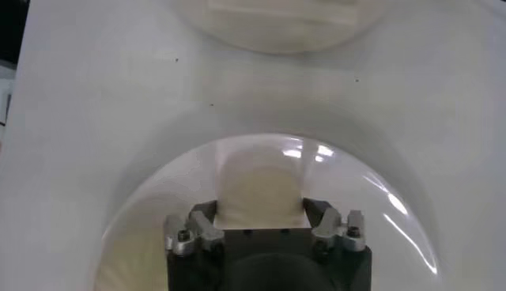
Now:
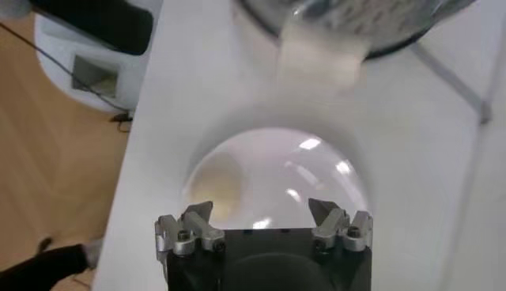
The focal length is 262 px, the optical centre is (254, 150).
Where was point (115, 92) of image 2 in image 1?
hidden
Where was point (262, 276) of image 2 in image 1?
on the gripper
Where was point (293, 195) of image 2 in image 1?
hidden
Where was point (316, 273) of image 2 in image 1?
on the gripper
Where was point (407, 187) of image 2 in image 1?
[487, 201]
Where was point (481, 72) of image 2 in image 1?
out of view
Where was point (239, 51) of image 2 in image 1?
[170, 23]
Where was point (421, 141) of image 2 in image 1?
[490, 121]
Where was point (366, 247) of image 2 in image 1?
on the gripper
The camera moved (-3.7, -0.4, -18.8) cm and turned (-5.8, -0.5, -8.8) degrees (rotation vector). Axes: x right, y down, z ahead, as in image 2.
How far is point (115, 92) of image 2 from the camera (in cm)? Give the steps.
Same point in image 1: hidden, so can't triangulate
Estimated depth: about 99.9 cm
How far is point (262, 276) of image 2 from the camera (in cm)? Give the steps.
Same point in image 1: it moves with the camera, so can't triangulate
Estimated depth: about 12.8 cm
